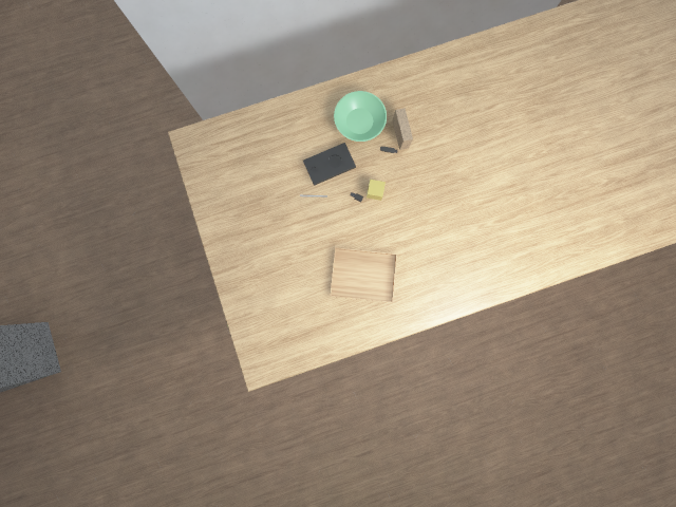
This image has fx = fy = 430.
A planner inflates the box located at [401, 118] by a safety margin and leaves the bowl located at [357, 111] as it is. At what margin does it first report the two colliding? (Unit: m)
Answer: 0.016
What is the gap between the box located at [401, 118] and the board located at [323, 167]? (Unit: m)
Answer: 0.111
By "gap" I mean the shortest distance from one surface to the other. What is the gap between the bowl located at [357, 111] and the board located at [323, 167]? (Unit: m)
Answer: 0.014
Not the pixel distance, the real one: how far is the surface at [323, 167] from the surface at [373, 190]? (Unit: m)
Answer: 0.128
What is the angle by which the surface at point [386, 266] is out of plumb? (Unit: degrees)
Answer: 90
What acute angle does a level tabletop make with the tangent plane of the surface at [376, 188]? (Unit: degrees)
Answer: 0
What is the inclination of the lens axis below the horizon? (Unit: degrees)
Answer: 84
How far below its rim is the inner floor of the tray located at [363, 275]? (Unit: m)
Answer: 0.014
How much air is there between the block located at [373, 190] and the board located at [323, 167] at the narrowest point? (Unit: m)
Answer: 0.048
